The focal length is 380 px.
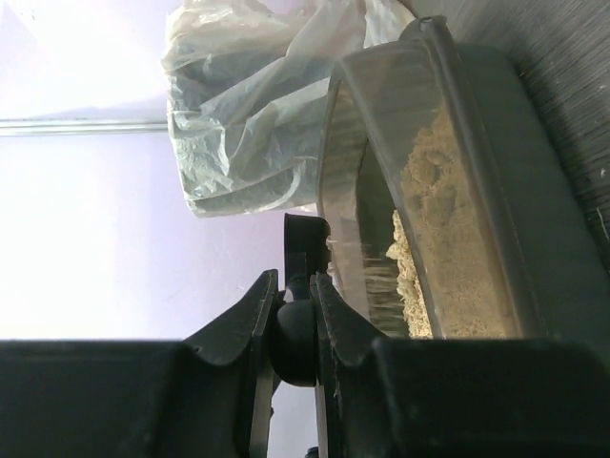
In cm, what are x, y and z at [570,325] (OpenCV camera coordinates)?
(11.1, 3.8, 15.2)

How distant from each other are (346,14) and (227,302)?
27.16 inches

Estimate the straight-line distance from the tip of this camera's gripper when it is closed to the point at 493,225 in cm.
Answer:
9.3

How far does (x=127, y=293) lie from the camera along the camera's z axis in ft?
2.995

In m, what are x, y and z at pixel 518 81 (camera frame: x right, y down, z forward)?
(0.126, -0.087, 0.213)

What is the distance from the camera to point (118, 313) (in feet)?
2.965

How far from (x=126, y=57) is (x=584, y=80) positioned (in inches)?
32.38

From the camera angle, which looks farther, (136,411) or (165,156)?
(165,156)

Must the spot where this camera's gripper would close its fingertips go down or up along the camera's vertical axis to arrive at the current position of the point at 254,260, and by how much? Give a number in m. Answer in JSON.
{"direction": "down", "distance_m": 0.049}

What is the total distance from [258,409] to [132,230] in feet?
3.152

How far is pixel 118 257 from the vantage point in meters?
0.927

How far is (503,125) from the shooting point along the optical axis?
0.186m

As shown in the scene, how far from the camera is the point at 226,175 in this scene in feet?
1.410

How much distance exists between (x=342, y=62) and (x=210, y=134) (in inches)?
7.99

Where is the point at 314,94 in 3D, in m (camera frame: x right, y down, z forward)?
(0.015, -0.149, 0.402)

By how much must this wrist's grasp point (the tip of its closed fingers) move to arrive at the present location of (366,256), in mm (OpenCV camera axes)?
(76, 8, 267)

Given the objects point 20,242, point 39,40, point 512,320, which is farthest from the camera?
point 20,242

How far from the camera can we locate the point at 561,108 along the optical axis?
20.7cm

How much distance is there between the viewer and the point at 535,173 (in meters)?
0.179

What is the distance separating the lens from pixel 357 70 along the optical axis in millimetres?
231

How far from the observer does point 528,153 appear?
18.4cm

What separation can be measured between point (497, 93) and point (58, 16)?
0.770 m

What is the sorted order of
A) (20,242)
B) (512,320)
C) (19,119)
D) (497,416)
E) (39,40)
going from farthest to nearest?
(19,119), (20,242), (39,40), (512,320), (497,416)

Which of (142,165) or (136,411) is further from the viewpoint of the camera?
(142,165)

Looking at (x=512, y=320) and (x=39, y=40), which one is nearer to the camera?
(x=512, y=320)

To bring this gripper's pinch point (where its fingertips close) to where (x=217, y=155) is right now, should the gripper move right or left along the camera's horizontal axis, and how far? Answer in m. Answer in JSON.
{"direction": "left", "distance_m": 0.089}

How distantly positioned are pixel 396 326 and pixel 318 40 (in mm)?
326
